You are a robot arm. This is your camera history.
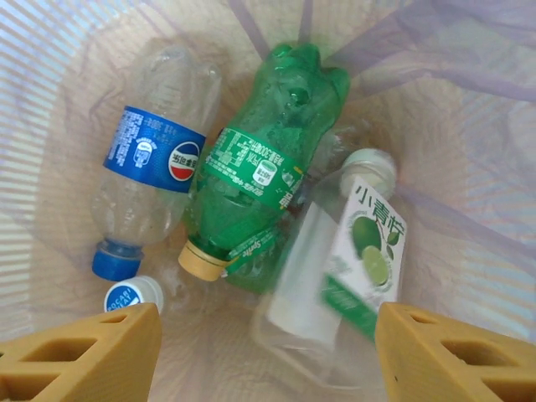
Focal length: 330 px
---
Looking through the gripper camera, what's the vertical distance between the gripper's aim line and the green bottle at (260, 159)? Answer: 0.6 centimetres up in the wrist view.
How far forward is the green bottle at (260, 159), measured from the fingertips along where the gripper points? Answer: Approximately 11.6 centimetres.
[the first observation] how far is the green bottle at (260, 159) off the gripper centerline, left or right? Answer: 0.6 centimetres left, more or less.
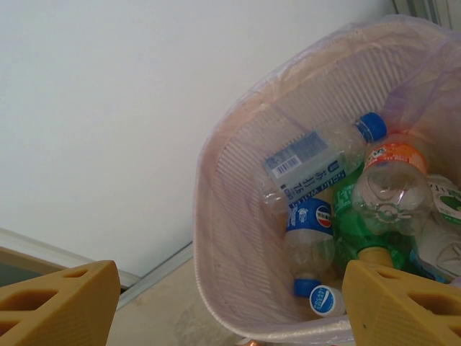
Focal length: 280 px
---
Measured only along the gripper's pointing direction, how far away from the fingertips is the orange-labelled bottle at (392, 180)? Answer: The orange-labelled bottle at (392, 180): 15.8 centimetres.
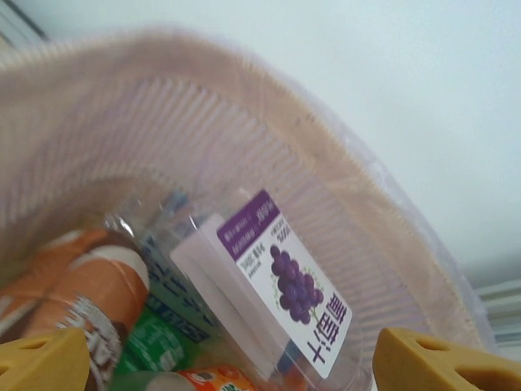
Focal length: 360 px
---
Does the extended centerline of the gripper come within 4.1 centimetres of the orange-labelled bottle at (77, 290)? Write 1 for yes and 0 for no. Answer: 0
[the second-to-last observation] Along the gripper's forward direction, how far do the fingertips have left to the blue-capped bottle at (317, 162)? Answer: 23.0 centimetres more.
